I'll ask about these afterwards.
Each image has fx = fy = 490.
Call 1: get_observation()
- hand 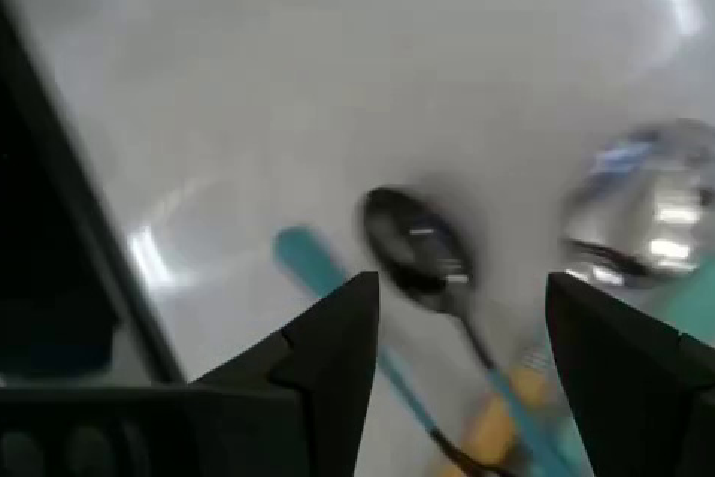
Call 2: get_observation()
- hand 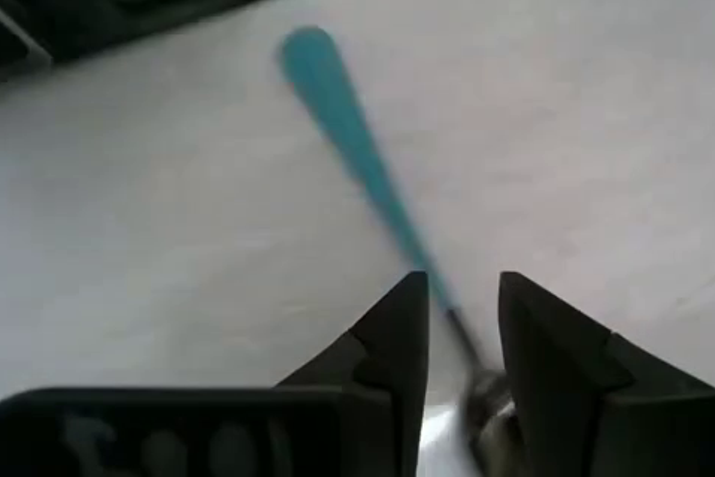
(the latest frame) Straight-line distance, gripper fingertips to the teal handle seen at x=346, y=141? 7.3 cm
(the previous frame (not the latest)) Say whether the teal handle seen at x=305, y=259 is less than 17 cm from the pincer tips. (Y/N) Y
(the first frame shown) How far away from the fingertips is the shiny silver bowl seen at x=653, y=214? 9.4 cm
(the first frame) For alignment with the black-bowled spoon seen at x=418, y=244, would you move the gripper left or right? left
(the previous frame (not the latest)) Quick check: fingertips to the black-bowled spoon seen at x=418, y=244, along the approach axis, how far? 7.9 cm
